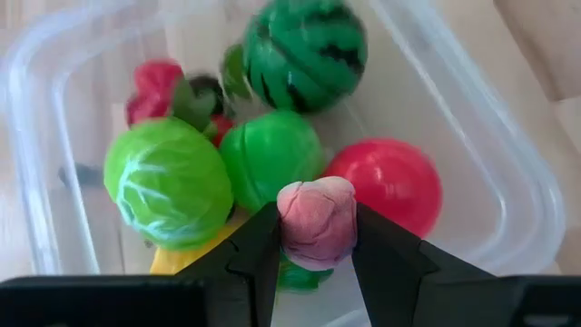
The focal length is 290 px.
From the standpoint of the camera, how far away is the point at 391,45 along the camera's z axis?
0.612ft

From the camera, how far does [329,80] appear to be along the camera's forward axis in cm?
13.4

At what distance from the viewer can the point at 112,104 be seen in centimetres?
19.0

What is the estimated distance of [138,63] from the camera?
19.6cm

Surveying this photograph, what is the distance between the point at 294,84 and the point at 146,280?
11.1 centimetres

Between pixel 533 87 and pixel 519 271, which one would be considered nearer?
pixel 519 271

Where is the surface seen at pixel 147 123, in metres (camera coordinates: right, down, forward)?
(-0.052, -0.015, 0.104)

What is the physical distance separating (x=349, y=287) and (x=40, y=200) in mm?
191

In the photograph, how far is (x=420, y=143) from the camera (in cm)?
17.0

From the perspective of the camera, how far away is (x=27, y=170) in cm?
18.3

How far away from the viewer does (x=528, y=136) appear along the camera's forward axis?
16.7 centimetres

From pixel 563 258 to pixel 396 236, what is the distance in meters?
0.136

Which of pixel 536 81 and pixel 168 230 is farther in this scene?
pixel 536 81

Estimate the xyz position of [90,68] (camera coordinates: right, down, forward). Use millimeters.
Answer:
(-138, -66, 198)

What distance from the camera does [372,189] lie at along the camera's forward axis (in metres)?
0.120

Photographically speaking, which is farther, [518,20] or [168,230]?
[518,20]

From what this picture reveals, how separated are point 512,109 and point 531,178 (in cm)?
4.2

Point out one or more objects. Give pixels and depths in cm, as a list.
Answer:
- strawberry [156, 84]: 12.4 cm
- cabbage-like ball [165, 184]: 9.4 cm
- red ball [391, 184]: 12.0 cm
- green ball [269, 155]: 11.5 cm
- striped watermelon ball [304, 53]: 12.9 cm
